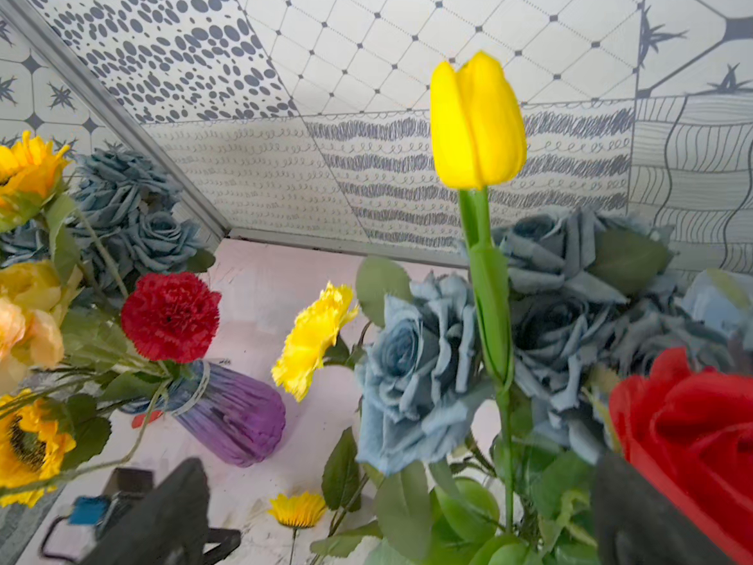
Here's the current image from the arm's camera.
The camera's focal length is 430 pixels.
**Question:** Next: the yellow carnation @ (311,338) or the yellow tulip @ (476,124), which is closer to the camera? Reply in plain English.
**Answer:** The yellow tulip.

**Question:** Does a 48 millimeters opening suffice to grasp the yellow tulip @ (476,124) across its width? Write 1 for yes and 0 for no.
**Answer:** 1

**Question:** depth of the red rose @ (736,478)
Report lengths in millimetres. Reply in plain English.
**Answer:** Close to 114 millimeters.

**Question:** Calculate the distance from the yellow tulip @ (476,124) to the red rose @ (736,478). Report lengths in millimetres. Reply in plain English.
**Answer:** Approximately 119 millimeters.

